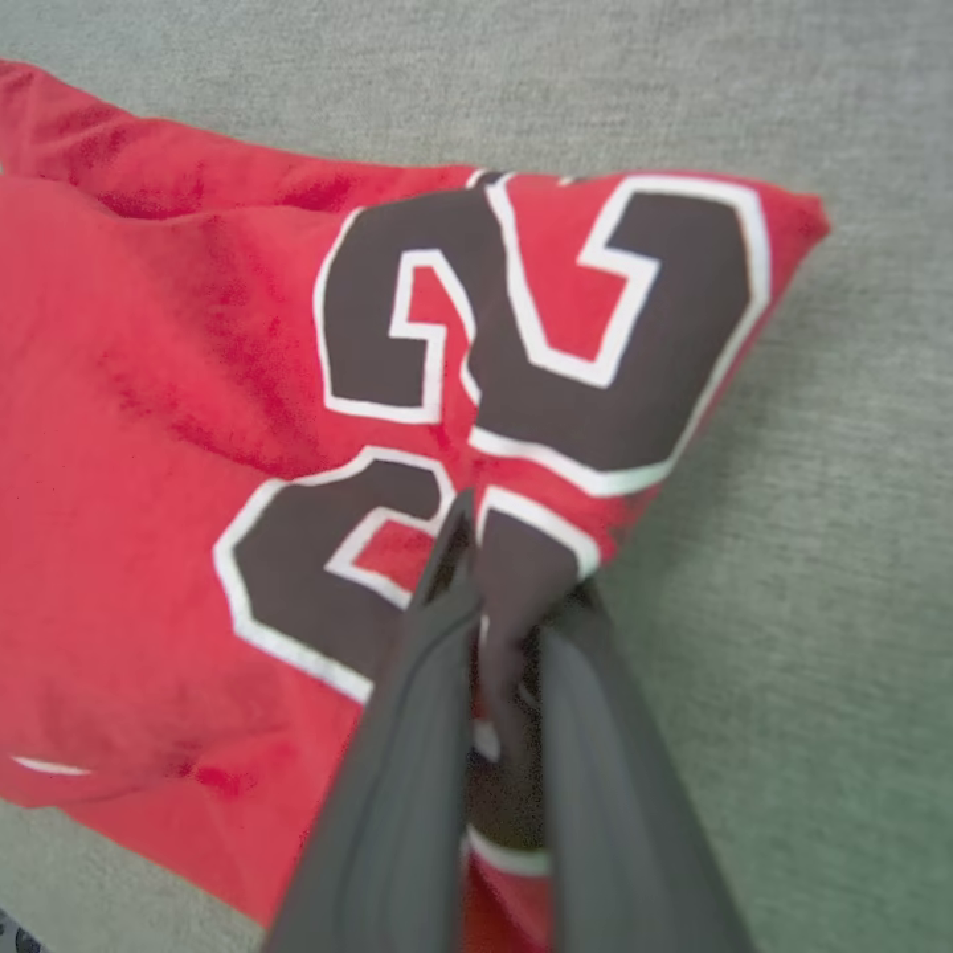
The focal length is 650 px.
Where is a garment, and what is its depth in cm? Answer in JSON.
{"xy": [52, 437], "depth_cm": 12.6}
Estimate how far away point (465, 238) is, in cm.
9.9
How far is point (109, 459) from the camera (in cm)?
12.0
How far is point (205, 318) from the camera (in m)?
0.127
